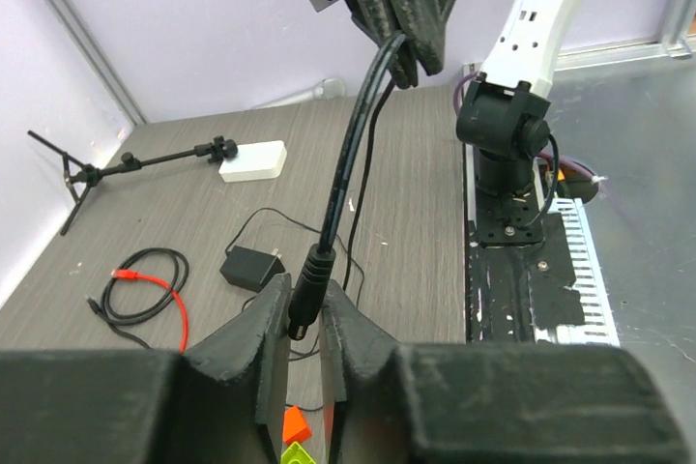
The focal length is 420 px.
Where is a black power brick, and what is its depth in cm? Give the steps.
Location: (251, 266)
Edge pixels: (247, 288), (258, 251)
Size in the image = sqrt((258 - 247)**2 + (288 - 251)**2) = 39 px
Physical size ~ 5.0 cm
Depth = focal length * physical size / size in the image = 420 * 5.0 / 39 = 53.8 cm
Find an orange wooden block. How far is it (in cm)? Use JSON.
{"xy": [297, 432], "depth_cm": 38.9}
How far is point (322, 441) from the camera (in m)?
0.40
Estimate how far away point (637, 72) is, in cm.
60.5
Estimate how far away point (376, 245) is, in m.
0.54
